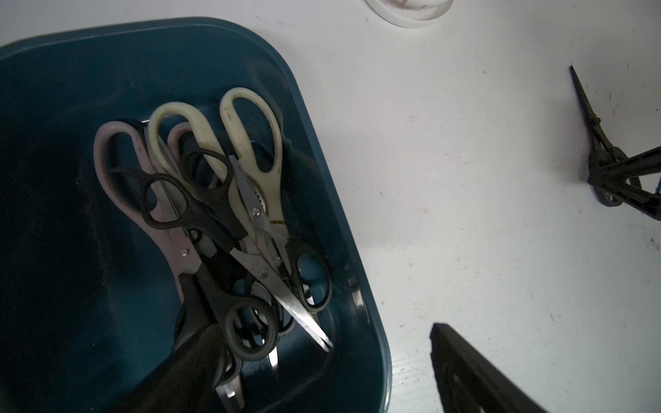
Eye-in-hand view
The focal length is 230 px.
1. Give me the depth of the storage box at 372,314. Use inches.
5.0 in
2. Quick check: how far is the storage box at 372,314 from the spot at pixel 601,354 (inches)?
12.0 in
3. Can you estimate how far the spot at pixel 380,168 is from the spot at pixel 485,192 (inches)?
4.7 in
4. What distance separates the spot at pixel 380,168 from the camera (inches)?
8.6 in
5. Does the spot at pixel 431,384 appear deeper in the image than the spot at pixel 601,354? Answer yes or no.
No
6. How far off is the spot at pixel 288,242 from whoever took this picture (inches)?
6.4 in
